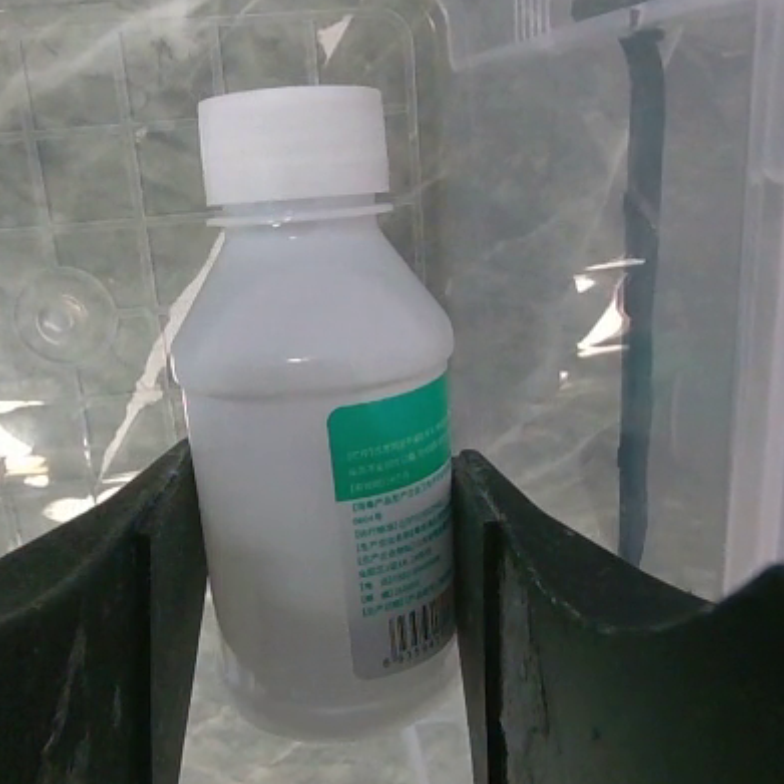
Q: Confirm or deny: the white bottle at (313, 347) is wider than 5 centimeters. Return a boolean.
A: False
